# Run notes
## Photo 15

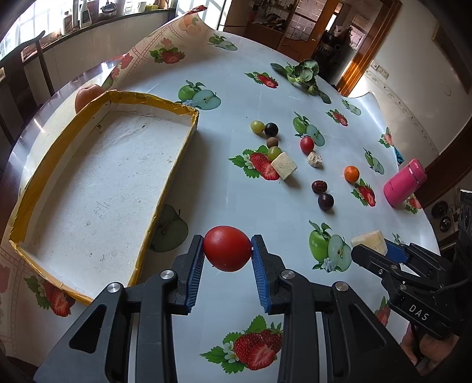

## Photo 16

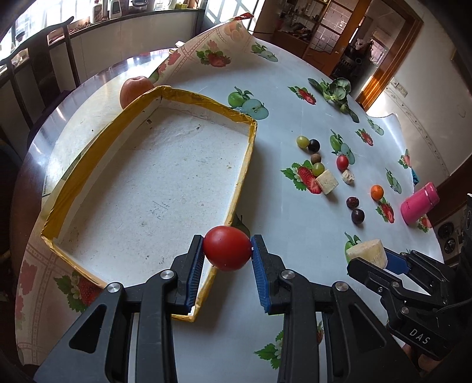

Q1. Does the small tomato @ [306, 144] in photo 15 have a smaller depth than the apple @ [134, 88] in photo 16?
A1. no

